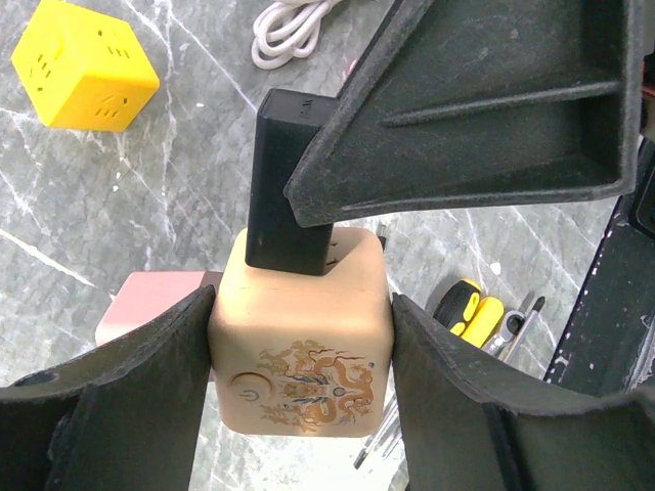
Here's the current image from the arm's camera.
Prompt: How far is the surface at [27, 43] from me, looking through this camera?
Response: 285 millimetres.

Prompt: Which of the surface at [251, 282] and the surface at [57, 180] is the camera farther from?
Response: The surface at [57, 180].

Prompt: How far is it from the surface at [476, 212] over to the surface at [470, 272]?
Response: 52 millimetres.

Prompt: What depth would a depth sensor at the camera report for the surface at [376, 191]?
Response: 116 millimetres.

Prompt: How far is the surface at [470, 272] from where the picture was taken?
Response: 357 millimetres.

